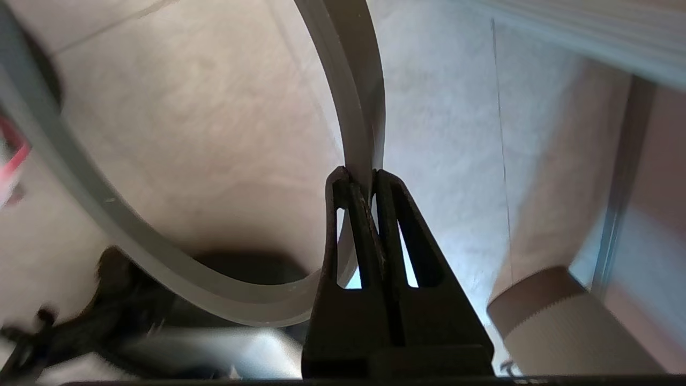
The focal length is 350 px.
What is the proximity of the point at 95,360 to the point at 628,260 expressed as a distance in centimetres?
114.3

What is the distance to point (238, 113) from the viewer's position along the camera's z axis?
539 millimetres

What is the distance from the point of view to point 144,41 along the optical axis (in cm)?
45.4

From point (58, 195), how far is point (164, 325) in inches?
11.72

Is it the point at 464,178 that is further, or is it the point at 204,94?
the point at 464,178

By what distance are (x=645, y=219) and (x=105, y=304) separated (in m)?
1.066

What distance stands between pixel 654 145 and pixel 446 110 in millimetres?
428

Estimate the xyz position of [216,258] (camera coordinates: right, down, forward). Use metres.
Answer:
(-0.258, 0.130, 0.704)

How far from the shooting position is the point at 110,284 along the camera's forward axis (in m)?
0.529

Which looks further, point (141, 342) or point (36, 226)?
point (36, 226)

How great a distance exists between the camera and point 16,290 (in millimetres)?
634

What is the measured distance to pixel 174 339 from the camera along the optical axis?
1.438 feet

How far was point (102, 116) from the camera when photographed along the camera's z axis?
497 mm

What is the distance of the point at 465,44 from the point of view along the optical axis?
1.806 ft

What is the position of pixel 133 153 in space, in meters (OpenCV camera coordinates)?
(-0.329, -0.065, 0.540)

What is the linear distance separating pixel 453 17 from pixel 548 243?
65.8 centimetres

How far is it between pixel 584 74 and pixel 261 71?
57.1cm

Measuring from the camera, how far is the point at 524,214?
811 millimetres

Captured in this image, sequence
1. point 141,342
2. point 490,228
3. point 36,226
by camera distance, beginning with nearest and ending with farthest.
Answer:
point 141,342 < point 36,226 < point 490,228

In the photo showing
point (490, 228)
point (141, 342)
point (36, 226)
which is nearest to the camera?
point (141, 342)

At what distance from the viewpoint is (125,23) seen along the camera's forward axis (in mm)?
438

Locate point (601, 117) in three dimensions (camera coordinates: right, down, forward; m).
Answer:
(0.516, -0.155, 0.683)

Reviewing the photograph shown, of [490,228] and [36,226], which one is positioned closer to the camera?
[36,226]
